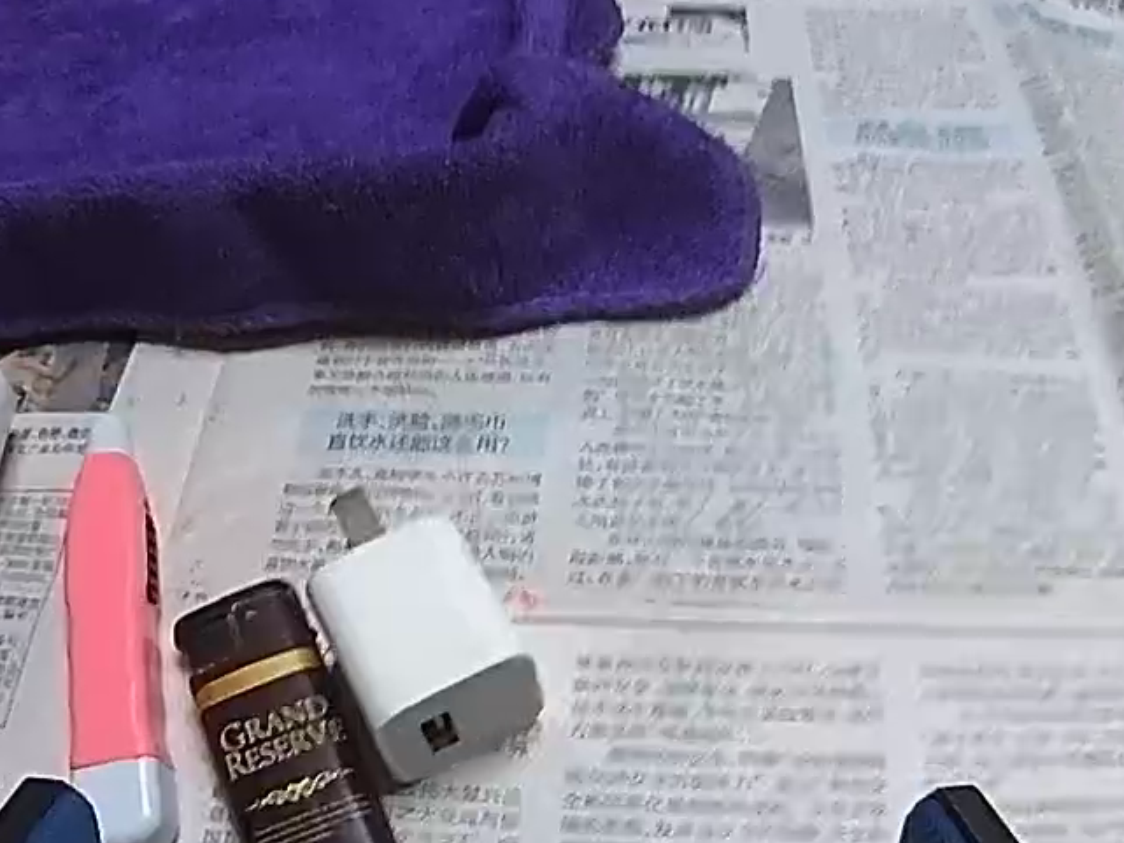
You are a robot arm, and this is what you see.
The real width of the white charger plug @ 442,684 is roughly 2.5cm.
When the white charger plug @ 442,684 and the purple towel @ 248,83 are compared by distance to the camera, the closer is the white charger plug.
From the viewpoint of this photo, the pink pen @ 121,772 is 16.3cm away.
